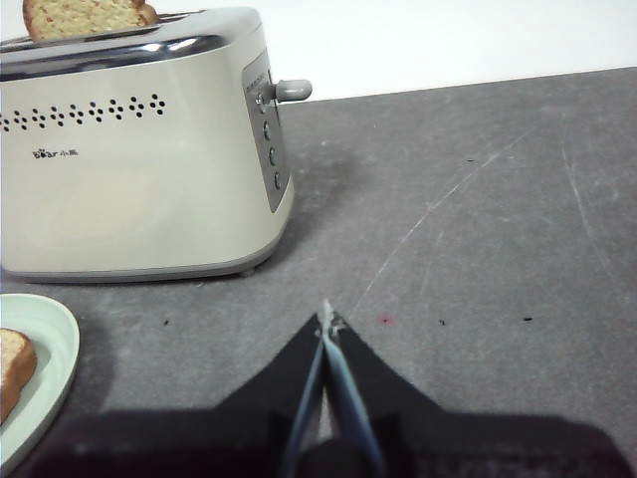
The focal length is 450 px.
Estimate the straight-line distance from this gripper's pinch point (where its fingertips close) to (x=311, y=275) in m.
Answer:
0.221

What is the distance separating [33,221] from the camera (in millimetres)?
334

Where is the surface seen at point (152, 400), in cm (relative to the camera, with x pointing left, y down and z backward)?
(10.4, 9.8, -27.0)

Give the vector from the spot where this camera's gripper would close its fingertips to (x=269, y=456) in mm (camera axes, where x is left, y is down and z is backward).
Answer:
(7, 0, 79)

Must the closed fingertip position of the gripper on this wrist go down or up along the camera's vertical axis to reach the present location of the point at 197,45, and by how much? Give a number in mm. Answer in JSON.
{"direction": "up", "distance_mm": 140}

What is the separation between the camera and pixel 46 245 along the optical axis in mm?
347

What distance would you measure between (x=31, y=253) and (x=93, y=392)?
0.141m

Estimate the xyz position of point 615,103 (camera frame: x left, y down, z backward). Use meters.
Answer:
(-0.370, -0.172, -0.577)

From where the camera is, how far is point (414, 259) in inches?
14.00

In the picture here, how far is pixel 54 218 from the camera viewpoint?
0.329 meters

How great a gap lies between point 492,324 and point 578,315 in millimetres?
54

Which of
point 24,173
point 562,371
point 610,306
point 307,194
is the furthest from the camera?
point 307,194

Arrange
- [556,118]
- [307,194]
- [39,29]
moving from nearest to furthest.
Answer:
[39,29]
[307,194]
[556,118]

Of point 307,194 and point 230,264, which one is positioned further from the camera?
point 307,194

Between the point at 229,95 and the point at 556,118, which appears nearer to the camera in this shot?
the point at 229,95

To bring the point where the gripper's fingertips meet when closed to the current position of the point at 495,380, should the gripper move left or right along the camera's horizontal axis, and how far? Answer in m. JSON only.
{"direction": "right", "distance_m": 0.095}

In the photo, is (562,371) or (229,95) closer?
(562,371)

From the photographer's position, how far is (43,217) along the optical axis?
0.330 meters

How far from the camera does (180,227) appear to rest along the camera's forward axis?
326 mm

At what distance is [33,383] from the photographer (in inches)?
11.33

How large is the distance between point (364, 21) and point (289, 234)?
43.1cm

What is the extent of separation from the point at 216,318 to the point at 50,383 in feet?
0.357

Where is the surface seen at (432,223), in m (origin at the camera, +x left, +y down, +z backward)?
(-0.093, -0.012, -0.395)

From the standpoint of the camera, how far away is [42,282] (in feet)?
1.257

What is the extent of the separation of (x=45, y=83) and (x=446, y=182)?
346 millimetres

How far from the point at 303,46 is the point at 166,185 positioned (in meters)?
0.484

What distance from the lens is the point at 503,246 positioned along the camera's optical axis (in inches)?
13.96
